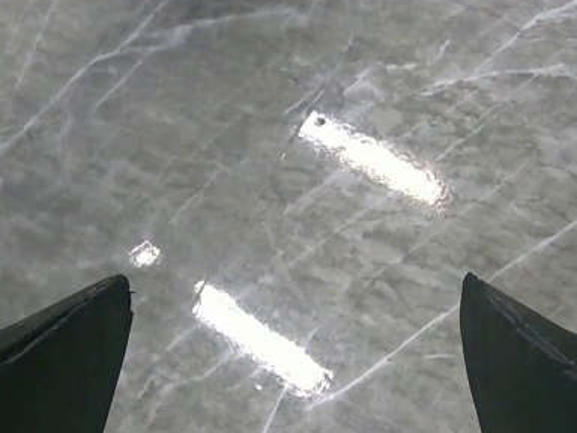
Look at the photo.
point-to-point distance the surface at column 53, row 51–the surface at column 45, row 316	14.8 inches
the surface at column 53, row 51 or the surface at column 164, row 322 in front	the surface at column 164, row 322
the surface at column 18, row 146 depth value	17.3 inches
